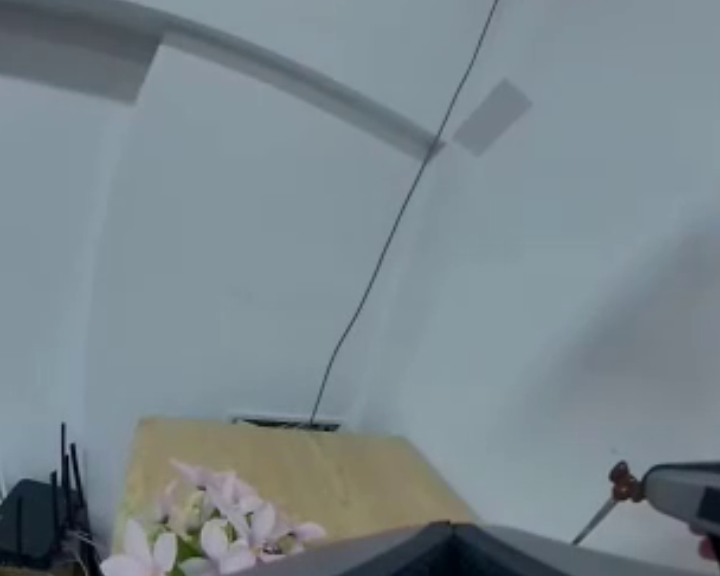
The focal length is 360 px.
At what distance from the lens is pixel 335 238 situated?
2.926 ft

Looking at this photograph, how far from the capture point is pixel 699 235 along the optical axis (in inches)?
15.47

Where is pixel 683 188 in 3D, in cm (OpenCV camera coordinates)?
(50.5, -18.7, 43.1)

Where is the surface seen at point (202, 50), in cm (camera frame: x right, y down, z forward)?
(-34.2, -49.2, 69.9)

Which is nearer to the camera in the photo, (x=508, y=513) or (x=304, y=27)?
(x=508, y=513)

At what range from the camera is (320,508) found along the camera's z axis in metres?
0.539

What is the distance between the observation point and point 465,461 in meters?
0.702

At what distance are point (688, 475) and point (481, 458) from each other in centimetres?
59.5

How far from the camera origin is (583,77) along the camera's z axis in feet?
2.202

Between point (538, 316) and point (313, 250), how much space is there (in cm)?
53.5

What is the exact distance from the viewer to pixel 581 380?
51.4cm

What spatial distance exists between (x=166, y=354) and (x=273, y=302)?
10.61 inches

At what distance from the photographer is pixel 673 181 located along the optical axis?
1.472 ft

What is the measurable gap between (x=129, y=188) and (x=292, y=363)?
0.537 m

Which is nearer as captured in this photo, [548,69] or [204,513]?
[204,513]

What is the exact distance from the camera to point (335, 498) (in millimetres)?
573

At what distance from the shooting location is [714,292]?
0.356 meters

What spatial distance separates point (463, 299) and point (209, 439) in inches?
24.81

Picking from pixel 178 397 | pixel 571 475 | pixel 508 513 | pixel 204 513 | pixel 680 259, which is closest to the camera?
pixel 204 513

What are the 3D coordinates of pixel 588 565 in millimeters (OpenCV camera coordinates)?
(51, 65, 57)

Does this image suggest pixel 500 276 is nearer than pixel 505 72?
Yes

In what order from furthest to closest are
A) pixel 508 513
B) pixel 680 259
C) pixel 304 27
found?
pixel 304 27 > pixel 508 513 > pixel 680 259

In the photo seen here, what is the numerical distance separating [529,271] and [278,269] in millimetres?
559
